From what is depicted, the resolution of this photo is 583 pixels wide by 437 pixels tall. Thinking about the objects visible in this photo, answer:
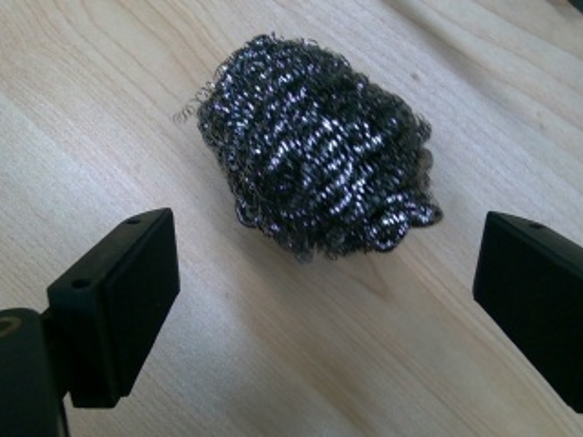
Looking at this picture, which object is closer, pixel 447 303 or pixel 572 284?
pixel 572 284

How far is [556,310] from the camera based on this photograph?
0.240ft

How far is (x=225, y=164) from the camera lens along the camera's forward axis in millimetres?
108

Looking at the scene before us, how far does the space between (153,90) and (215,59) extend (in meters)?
0.025

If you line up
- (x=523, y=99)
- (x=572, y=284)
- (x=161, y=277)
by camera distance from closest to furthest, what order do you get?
(x=572, y=284)
(x=161, y=277)
(x=523, y=99)

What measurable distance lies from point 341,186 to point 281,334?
68 millimetres

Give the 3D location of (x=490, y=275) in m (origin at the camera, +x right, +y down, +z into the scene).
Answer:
(0.047, 0.014, 0.093)

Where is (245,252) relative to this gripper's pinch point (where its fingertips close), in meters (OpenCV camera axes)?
(-0.026, 0.006, 0.029)

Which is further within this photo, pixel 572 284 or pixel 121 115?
pixel 121 115

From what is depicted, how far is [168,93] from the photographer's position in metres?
0.141

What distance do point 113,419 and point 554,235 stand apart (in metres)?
0.152

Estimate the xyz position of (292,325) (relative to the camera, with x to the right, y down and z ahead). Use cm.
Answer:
(0.0, 3.8, 14.2)

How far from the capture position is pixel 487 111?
0.138 meters

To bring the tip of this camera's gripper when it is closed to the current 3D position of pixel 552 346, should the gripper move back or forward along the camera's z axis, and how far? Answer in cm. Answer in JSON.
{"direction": "back", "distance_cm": 3.8}

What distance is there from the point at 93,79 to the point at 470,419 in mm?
183

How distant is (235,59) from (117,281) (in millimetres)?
66

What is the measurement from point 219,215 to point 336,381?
7.3cm

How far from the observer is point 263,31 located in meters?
0.140

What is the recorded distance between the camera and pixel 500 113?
13.8cm

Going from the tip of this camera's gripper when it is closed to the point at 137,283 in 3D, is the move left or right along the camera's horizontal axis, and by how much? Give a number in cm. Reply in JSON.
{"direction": "left", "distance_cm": 3.9}

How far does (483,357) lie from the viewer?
14.0cm

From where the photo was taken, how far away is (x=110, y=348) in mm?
68

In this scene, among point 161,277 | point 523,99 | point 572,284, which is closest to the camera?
point 572,284

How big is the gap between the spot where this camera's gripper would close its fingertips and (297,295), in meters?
0.037

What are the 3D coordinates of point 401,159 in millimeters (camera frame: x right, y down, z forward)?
(28, -15, 99)

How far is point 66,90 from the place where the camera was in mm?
142
